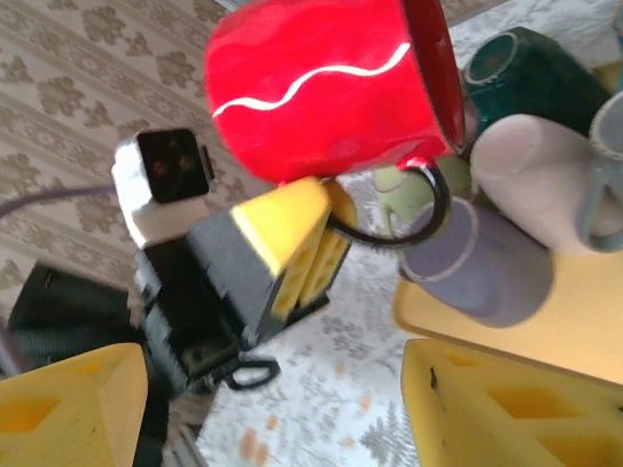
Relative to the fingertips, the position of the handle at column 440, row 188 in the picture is higher.
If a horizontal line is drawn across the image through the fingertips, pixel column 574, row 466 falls below it.
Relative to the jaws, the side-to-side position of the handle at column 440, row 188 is 6.3 centimeters to the right.
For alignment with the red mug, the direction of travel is right.
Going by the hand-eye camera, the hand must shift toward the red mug up.
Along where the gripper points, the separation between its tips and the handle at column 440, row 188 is 7.9 centimeters.
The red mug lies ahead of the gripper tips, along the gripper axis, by 8.2 centimeters.
